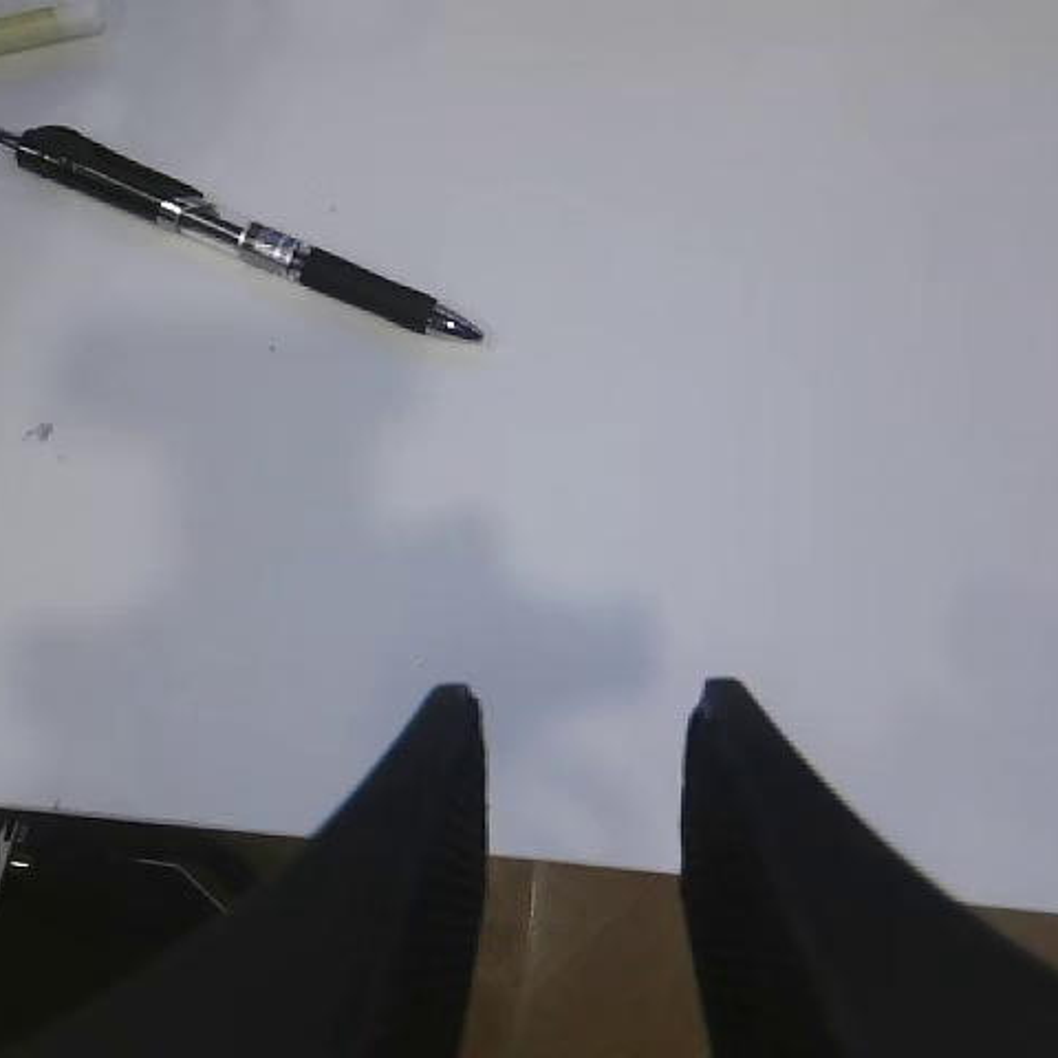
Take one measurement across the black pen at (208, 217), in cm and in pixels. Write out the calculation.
Physical size ≈ 14.9 cm
Edge pixels: (0, 129), (481, 332)
Size in the image = √((481 - 0)² + (332 - 129)²) = 522 px
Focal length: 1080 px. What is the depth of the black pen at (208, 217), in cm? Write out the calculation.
Distance = focal length · physical size / size in the image = 1080 · 14.9 / 522 = 30.8 cm
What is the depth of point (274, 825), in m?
0.282
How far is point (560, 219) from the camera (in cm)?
33.5
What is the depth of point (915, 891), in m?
0.078
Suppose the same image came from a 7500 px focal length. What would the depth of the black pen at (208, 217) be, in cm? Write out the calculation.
Distance = focal length · physical size / size in the image = 7500 · 14.9 / 522 = 214.1 cm
